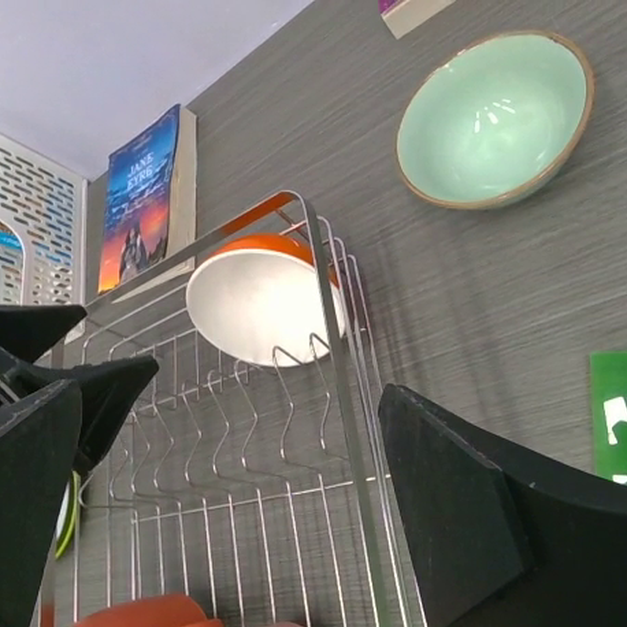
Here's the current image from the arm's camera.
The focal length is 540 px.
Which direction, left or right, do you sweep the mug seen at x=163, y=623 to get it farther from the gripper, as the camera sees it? Left
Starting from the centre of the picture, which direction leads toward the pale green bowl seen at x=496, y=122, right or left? Right
